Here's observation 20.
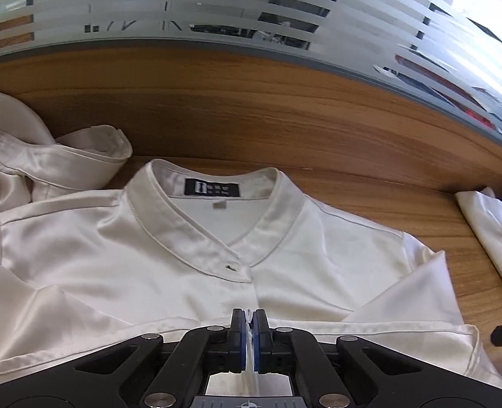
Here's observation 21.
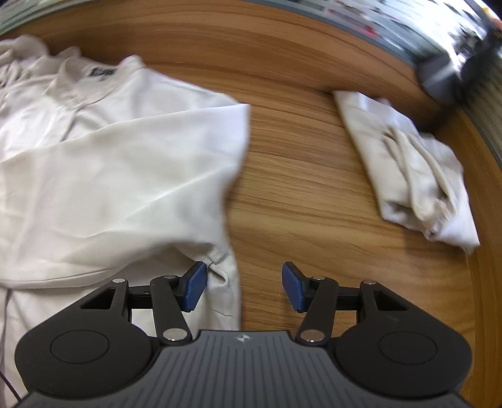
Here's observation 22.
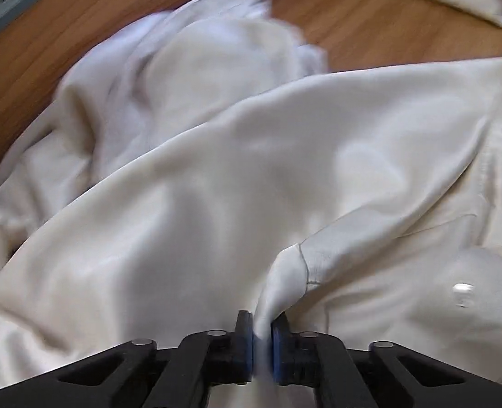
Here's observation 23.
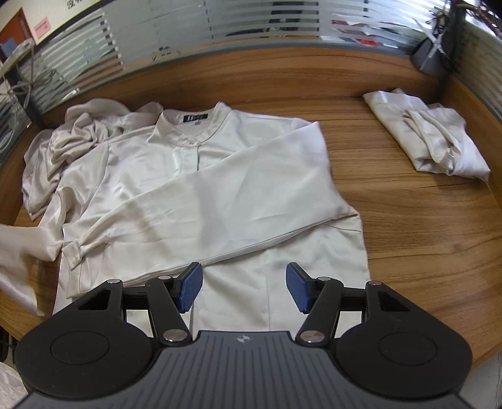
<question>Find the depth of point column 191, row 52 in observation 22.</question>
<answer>24.7 cm</answer>
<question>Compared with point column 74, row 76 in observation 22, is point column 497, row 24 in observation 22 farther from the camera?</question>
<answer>Yep</answer>
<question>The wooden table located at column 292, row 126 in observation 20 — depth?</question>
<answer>33.0 cm</answer>
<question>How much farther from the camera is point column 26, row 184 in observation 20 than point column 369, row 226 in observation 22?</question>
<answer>5.6 cm</answer>
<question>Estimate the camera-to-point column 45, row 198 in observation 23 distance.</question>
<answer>41.7 cm</answer>
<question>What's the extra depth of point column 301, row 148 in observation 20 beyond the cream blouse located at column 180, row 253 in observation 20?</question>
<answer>11.7 cm</answer>
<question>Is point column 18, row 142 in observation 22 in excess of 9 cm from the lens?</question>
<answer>Yep</answer>
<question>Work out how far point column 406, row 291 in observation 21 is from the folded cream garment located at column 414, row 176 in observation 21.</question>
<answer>13.5 cm</answer>
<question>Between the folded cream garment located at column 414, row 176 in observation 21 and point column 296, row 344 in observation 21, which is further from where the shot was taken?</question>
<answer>The folded cream garment located at column 414, row 176 in observation 21</answer>
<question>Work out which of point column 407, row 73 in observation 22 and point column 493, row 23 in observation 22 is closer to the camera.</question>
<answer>Point column 407, row 73 in observation 22</answer>
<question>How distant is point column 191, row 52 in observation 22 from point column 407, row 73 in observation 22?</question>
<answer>16.6 cm</answer>
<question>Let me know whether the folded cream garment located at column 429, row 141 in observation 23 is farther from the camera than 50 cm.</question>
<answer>Nope</answer>
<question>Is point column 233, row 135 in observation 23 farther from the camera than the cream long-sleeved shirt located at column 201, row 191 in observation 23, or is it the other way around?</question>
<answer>Point column 233, row 135 in observation 23</answer>
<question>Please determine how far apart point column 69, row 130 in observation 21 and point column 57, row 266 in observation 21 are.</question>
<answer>18.0 cm</answer>
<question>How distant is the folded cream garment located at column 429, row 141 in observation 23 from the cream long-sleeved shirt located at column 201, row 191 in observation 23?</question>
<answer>42.0 cm</answer>
